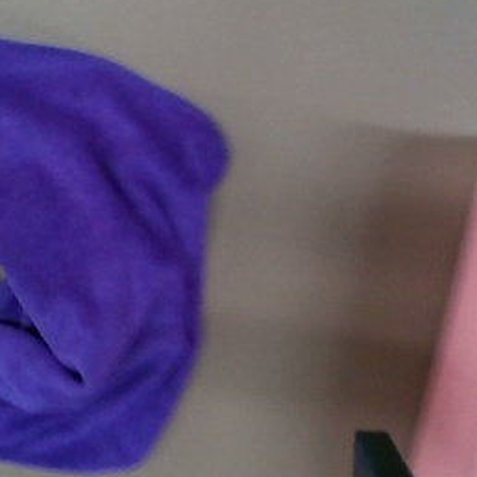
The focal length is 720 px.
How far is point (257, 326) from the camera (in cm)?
40.9
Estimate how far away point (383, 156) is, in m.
0.386
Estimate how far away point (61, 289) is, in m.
0.362
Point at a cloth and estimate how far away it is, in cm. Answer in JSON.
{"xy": [74, 171], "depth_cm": 36.5}
